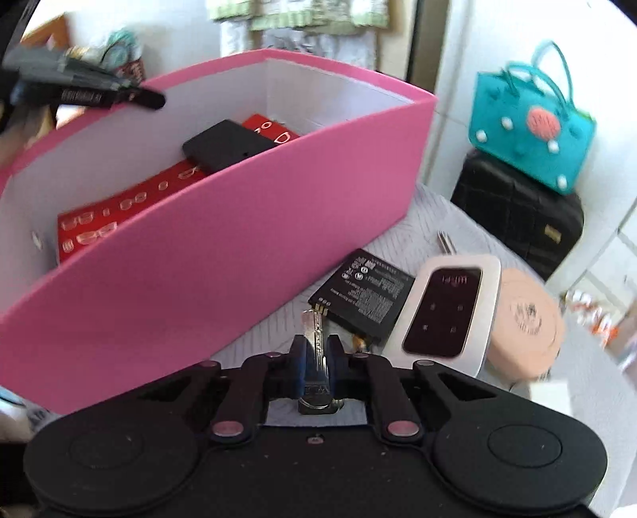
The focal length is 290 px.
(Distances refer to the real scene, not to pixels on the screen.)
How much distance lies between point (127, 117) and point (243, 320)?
0.717 ft

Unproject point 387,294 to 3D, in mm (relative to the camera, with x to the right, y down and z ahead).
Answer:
(47, 12, 189)

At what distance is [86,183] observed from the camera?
210 mm

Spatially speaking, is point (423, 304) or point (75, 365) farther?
point (423, 304)

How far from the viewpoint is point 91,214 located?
21.5cm

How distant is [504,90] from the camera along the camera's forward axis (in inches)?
18.44

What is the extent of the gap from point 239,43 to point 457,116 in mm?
728

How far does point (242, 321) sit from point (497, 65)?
0.924 metres

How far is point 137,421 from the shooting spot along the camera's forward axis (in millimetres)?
52

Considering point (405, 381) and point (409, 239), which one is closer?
point (405, 381)

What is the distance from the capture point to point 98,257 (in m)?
0.079

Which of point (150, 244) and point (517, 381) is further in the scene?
point (517, 381)

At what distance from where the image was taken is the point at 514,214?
0.601 m

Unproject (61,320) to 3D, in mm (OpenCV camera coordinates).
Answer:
(-94, 17, 79)

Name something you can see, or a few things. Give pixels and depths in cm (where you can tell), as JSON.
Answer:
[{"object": "silver key", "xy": [316, 350]}, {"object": "black battery", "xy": [364, 294], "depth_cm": 18.7}, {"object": "pink box", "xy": [223, 255], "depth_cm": 12.4}, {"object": "black suitcase", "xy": [517, 215], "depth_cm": 59.9}, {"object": "round peach compact", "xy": [526, 322], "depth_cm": 15.8}]

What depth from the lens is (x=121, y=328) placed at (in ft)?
0.341

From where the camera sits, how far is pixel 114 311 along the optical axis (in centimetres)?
9.7

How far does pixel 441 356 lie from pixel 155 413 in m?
0.137
